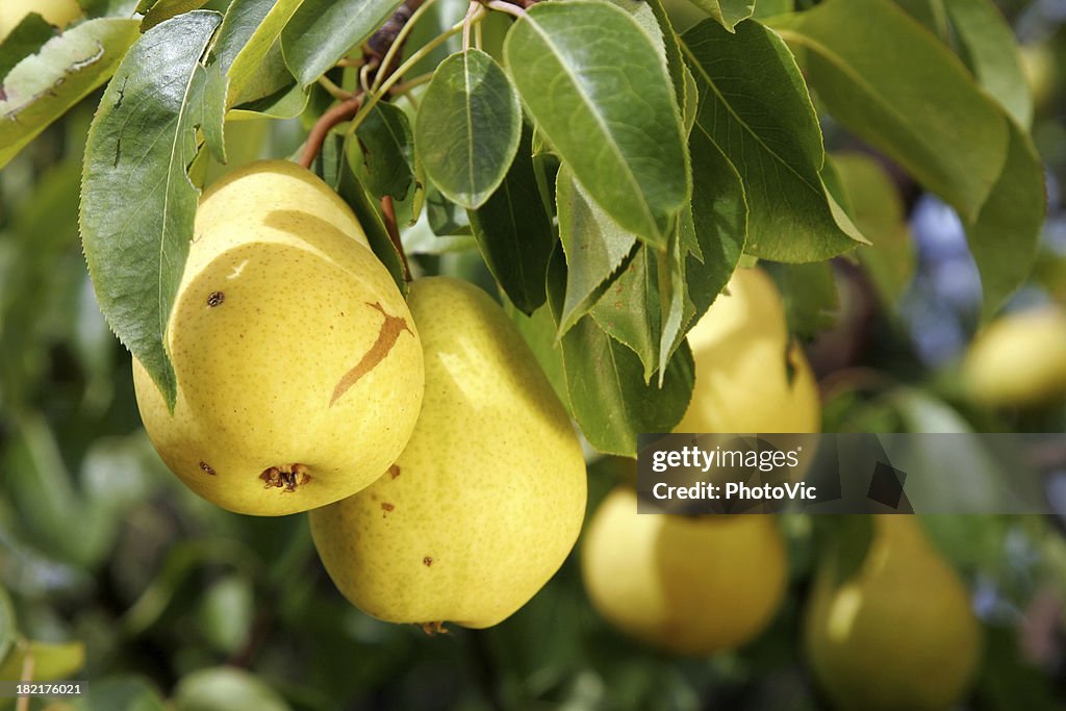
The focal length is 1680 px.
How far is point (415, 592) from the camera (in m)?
0.401
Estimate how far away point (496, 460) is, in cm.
39.8
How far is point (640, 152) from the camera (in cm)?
32.8
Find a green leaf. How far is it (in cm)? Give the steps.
Location: (145, 186)
Edge pixels: (161, 24), (165, 398)
Span in pixels = √((165 − 161)² + (398 − 24)²) = 374 px
Real span ≈ 7.9 cm
Distance = focal length × real span / span in pixels = 1680 × 7.9 / 374 = 35.5 cm
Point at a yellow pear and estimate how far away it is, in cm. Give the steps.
Location: (283, 350)
Edge pixels: (280, 161), (283, 513)
Span in pixels = √((283 − 280)² + (513 − 161)²) = 352 px
Real span ≈ 7.6 cm
Distance = focal length × real span / span in pixels = 1680 × 7.6 / 352 = 36.3 cm
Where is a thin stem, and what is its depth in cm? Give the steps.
Location: (401, 73)
Edge pixels: (348, 127), (461, 23)
Span in pixels = √((461 − 348)² + (127 − 23)²) = 154 px
Real span ≈ 3.8 cm
Distance = focal length × real span / span in pixels = 1680 × 3.8 / 154 = 41.5 cm
